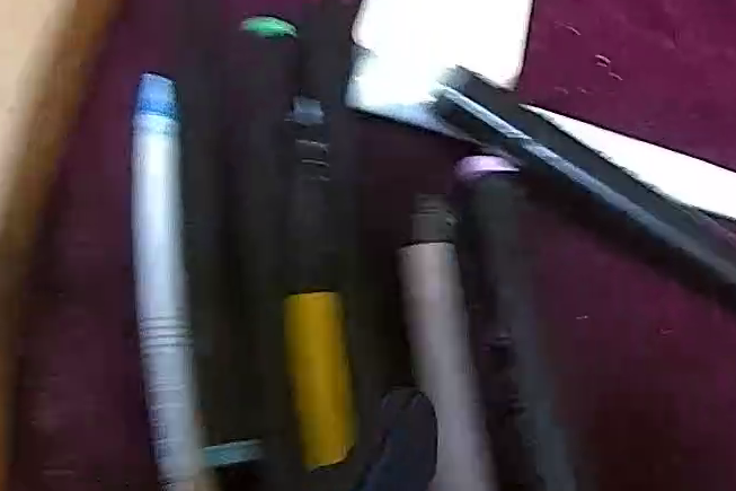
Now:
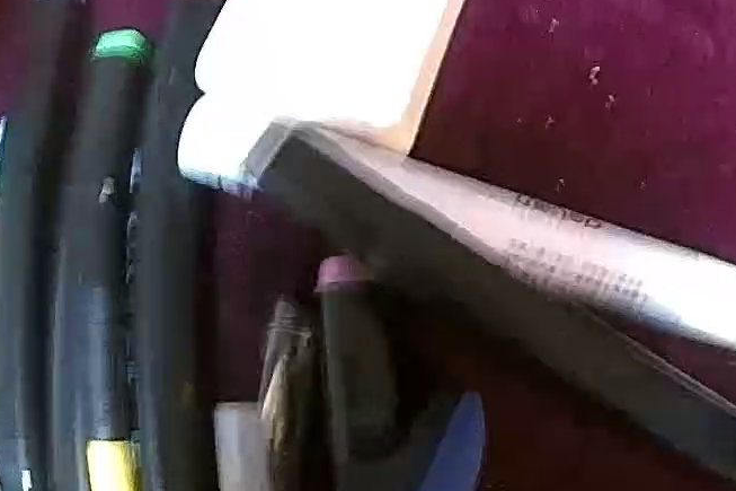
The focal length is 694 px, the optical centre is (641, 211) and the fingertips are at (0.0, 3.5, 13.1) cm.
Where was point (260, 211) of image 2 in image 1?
[383, 143]
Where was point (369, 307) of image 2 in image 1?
[514, 189]
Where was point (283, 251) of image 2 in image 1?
[410, 166]
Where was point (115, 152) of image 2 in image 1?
[287, 97]
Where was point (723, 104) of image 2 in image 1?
[686, 78]
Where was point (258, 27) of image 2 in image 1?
[396, 15]
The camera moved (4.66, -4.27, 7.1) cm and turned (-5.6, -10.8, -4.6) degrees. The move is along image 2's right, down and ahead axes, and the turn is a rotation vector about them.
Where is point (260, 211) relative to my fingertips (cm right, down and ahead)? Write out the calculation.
Same point in image 1: (383, 143)
Lens distortion: too large to triangulate
Estimated depth ≈ 12.7 cm
Right of the camera ≈ -7.8 cm
Down from the camera ≈ 0.0 cm
From the fingertips = (right, down, depth) − fingertips = (-7.8, 0.0, 12.7) − (0.0, 3.5, 13.1) = (-7.8, -3.5, -0.4) cm
If I closed now, would that point be between the fingertips? no
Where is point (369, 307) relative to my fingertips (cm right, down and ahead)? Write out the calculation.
Same point in image 1: (514, 189)
Lens distortion: noticeable, but triangulation still works here
With the camera's turn undone = (514, 189) rotated by (5.6, 10.8, 4.6) degrees = (651, 117)
Shift in x = 651 − 369 = 282 px
Pixels from centre = 651 − 641 = 10 px
Depth = (focal length × move right − pixels from centre × move ahead) ÷ shift = (694 × 4.66 − 10 × 7.1) ÷ 282 = (3234.04 − 71) ÷ 282 = 3163.04 ÷ 282 = 11.2 cm
Right of the camera ≈ -4.7 cm
Down from the camera ≈ 1.7 cm
From the fingertips = (right, down, depth) − fingertips = (-4.7, 1.7, 11.2) − (0.0, 3.5, 13.1) = (-4.7, -1.8, -1.9) cm
If I closed now, would that point be between the fingertips? no
